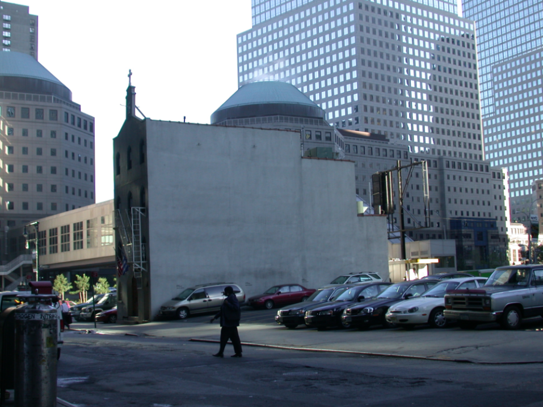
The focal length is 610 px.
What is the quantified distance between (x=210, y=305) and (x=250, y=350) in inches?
658

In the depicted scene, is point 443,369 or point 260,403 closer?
point 260,403

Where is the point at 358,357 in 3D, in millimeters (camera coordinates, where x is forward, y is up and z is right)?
(13413, -3387, 1908)

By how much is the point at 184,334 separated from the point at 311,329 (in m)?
4.88

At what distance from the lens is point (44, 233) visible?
7326 cm

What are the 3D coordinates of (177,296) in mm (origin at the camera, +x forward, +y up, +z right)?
(34159, -5193, -5271)

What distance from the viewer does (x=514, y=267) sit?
18.0 m

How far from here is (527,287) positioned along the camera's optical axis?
56.9 ft

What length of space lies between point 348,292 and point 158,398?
14.5m

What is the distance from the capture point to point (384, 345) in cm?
1519

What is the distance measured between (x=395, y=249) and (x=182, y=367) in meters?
48.7

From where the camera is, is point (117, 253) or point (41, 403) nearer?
point (41, 403)

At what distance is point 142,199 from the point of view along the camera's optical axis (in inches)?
1381

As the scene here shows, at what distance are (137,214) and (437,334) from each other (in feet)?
71.1

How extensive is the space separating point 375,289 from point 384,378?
13026mm

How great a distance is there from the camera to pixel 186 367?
40.7 ft

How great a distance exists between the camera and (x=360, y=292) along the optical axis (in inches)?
885

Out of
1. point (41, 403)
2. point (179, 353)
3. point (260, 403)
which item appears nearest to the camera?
point (41, 403)

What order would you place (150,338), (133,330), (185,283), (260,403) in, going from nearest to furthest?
(260,403), (150,338), (133,330), (185,283)

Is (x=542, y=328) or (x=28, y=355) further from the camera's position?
(x=542, y=328)

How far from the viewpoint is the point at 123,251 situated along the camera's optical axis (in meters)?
36.2

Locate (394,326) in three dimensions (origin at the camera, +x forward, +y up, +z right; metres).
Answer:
(20.09, -4.05, 4.04)

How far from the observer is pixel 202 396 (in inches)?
354
